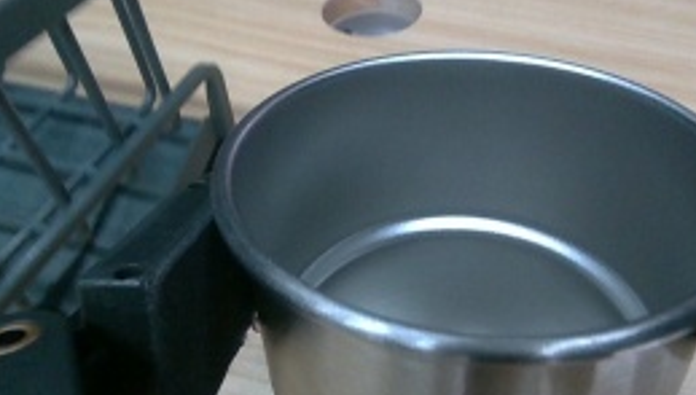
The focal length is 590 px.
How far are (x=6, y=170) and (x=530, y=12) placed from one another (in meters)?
0.23

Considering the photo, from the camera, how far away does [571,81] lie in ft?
0.35

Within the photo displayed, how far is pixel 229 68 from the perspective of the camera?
0.863ft

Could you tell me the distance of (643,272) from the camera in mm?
101

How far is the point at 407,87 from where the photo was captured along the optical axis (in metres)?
0.12

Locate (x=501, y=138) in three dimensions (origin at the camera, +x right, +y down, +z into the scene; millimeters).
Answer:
(33, -13, 122)

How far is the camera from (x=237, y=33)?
0.28m

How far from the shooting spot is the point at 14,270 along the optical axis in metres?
0.12

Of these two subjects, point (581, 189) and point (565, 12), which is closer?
point (581, 189)

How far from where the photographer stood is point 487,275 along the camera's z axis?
0.12 metres

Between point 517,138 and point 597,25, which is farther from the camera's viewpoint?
point 597,25

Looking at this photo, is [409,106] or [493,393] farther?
[409,106]

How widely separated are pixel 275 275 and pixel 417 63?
6.3 centimetres

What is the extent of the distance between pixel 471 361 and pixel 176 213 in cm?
4.5

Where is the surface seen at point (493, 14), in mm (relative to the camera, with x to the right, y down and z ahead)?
(71, -90, 277)

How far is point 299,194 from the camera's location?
110 mm

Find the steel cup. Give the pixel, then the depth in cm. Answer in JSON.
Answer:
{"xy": [487, 286], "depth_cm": 11.3}

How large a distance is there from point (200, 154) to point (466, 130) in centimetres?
8.6
